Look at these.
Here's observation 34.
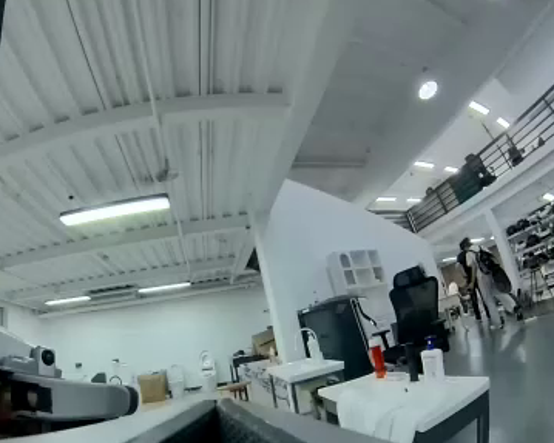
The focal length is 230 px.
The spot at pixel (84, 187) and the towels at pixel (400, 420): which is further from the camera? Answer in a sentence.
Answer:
Ranking the spot at pixel (84, 187) and the towels at pixel (400, 420) by depth, the farther comes out as the spot at pixel (84, 187).
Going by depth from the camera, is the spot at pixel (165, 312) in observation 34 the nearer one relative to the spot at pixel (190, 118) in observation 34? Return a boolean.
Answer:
False
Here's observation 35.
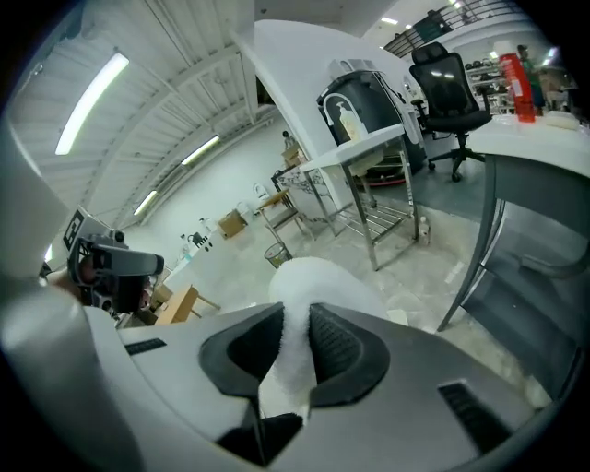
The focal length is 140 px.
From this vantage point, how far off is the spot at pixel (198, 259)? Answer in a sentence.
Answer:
From the viewpoint of this photo, the spot at pixel (198, 259) is 6.5 feet away.
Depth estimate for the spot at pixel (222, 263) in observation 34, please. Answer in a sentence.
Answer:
Measured from the camera, the spot at pixel (222, 263) in observation 34 is 15.9 feet away.
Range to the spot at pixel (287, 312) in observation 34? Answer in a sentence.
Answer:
Relative to the camera, the spot at pixel (287, 312) in observation 34 sits at a depth of 8.4 feet.
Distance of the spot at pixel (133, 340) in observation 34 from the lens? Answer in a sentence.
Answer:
From where the picture was taken, the spot at pixel (133, 340) in observation 34 is about 14.9 feet away.
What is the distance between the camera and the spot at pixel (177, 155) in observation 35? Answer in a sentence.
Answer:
The spot at pixel (177, 155) in observation 35 has a depth from the camera of 8.2 feet.
